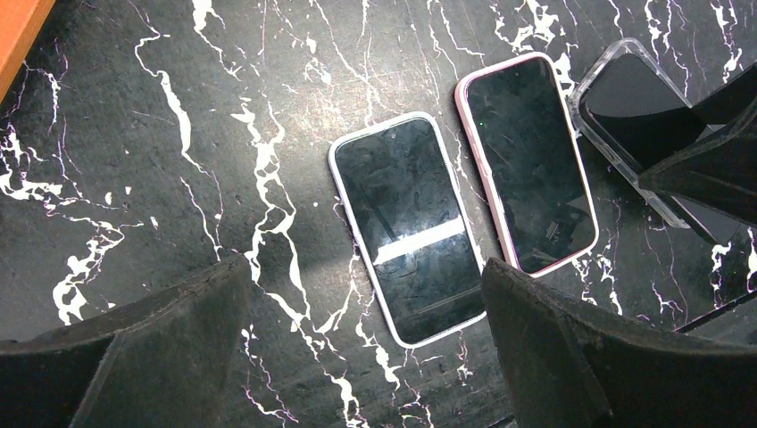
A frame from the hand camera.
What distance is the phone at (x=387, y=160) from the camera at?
The depth is 24.9 centimetres.
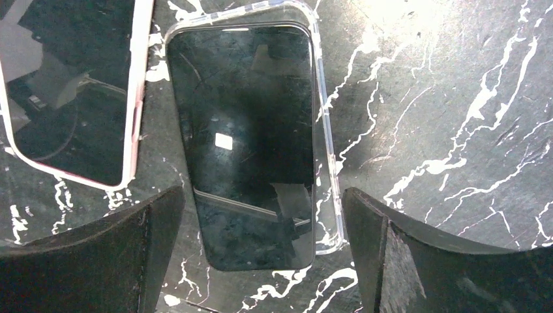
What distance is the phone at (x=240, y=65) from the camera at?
The depth is 14.1 centimetres.
